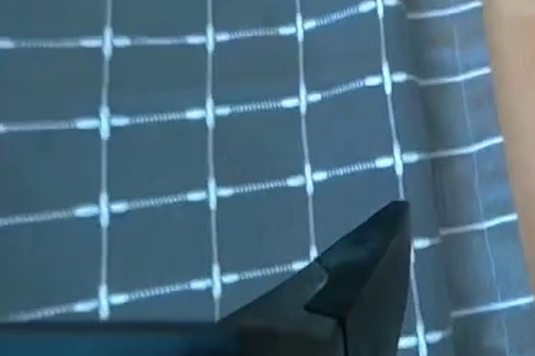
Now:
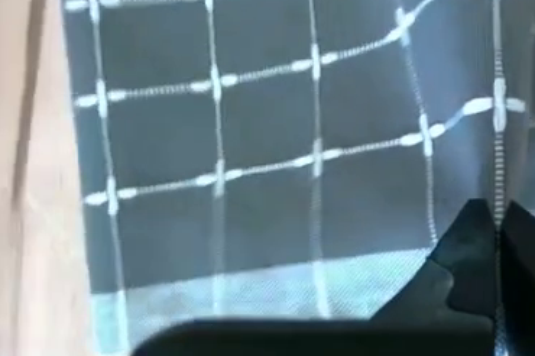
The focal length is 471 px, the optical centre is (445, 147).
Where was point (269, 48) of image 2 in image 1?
[161, 264]
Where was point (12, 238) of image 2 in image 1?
out of view
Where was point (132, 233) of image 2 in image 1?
out of view
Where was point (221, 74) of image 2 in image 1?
[106, 295]
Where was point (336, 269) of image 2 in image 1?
out of view
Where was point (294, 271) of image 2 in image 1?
out of view
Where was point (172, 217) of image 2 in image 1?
out of view
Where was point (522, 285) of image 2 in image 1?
on the gripper
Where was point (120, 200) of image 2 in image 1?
out of view
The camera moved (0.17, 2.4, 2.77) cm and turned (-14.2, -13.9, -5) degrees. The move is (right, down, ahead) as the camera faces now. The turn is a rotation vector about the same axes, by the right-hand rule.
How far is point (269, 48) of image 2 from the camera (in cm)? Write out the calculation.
Match in image 1: (161, 264)
Lens distortion: small
Without the rotation = (161, 264) rotated by (14.2, 13.9, 5) degrees = (301, 122)
Disparity in y = 122 - 48 = 74 px
Pixels from centre = 122 - 147 = -25 px
Depth = (focal length * move down - pixels from centre * move ahead) / disparity = (471 * 2.4 - (-25) * 2.77) / 74 = (1130.4 - (-69.25)) / 74 = 1199.65 / 74 = 16.2 cm
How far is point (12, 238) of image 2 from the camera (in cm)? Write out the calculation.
Match in image 1: out of view, so can't triangulate
Estimated depth ≈ 17.2 cm
